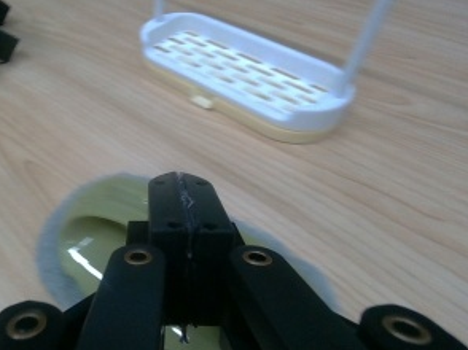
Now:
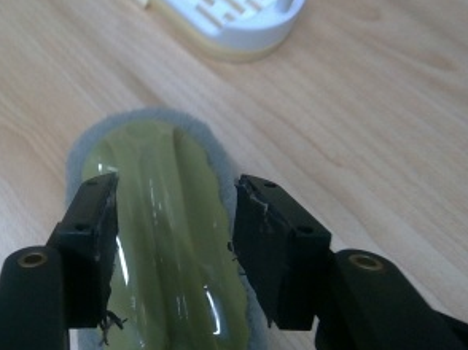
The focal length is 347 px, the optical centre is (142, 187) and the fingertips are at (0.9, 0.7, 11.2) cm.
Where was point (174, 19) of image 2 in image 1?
[239, 114]
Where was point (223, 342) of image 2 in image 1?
out of view
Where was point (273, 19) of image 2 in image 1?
[331, 103]
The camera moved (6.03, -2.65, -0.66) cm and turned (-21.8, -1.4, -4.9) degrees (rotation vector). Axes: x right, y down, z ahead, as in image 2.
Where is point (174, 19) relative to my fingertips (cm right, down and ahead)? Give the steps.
Match in image 1: (239, 114)
Lens distortion: small
Corrected for the turn = (239, 114) rotated by (21.8, 1.4, 4.9) degrees = (279, -34)
Parallax in x = 279 - 174 = 105 px
Pixels from centre = 279 - 142 = 137 px
Depth = (focal length × move right - pixels from centre × move ahead) / parallax = (347 × 6.03 - 137 × (-0.66)) / 105 = (2092.41 - (-90.42)) / 105 = 2182.83 / 105 = 20.8 cm
Right of the camera = (x - centre x) × depth / focal length = (174 - 142) × 20.8 / 347 = 1.9 cm
Down from the camera = (y - centre y) × depth / focal length = (19 - 187) × 20.8 / 347 = -10.1 cm
Offset = (right, down, depth) - fingertips = (1.9, -10.1, 20.8) - (0.9, 0.7, 11.2) = (1.0, -10.8, 9.6) cm
Is that point where the fingertips would close? no
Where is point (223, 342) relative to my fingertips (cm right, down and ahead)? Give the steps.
Match in image 1: out of view, so can't triangulate
Depth ≈ 12.5 cm
Right of the camera = (x - centre x) × depth / focal length = (223 - 142) × 12.5 / 347 = 2.9 cm
Down from the camera = (y - centre y) × depth / focal length = (342 - 187) × 12.5 / 347 = 5.6 cm
Offset = (right, down, depth) - fingertips = (2.9, 5.6, 12.5) - (0.9, 0.7, 11.2) = (2.0, 4.9, 1.3) cm
Is that point where the fingertips would close? no
